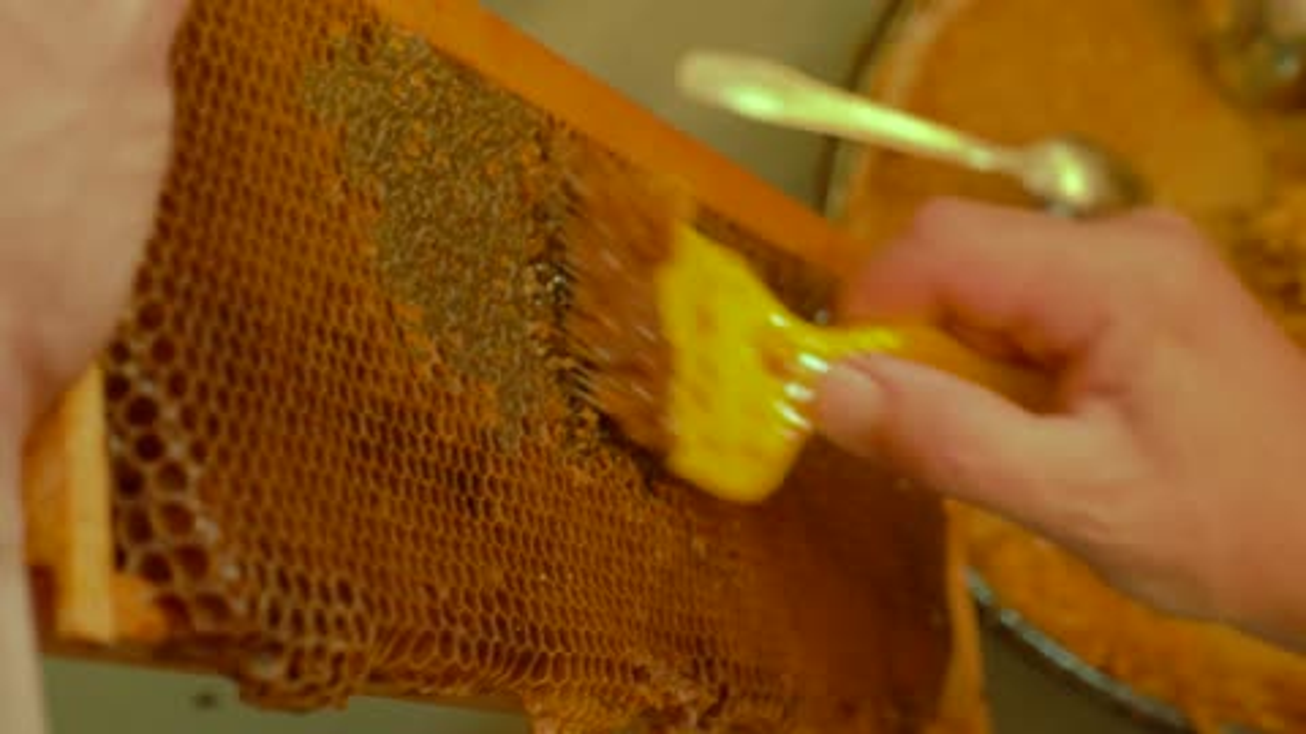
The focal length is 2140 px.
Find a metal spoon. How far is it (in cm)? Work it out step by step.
Pixel: (907, 134)
Endpoints: (678, 69), (1141, 194)
Size in pixels = sqrt((1141 - 678)**2 + (194 - 69)**2) = 480 px
Actual size ~ 16.5 cm
Distance = focal length * actual size / size in pixels = 2140 * 16.5 / 480 = 73.6 cm
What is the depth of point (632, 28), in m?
0.837
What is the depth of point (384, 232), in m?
0.519
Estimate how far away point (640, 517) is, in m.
0.566
